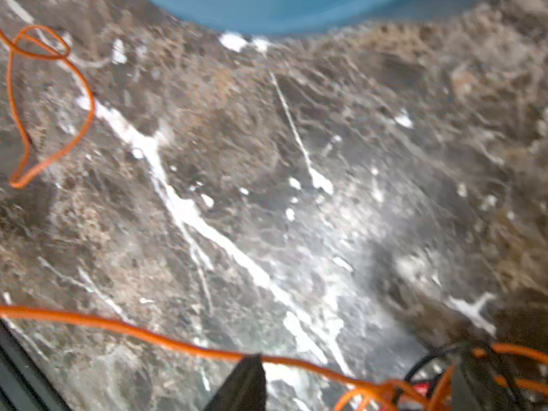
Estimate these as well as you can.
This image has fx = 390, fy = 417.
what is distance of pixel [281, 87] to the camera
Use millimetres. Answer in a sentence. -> Relative to the camera, pixel [281, 87] sits at a depth of 126 millimetres.
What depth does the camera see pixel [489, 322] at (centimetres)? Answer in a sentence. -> Pixel [489, 322] lies at roughly 10.0 centimetres from the camera.
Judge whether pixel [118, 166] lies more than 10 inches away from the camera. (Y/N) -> N.
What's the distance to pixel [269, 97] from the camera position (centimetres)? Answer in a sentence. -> Measured from the camera, pixel [269, 97] is 13.0 centimetres away.
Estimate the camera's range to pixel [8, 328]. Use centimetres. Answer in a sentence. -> The distance from the camera to pixel [8, 328] is 28.8 centimetres.
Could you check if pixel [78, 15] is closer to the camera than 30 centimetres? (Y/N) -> Y.
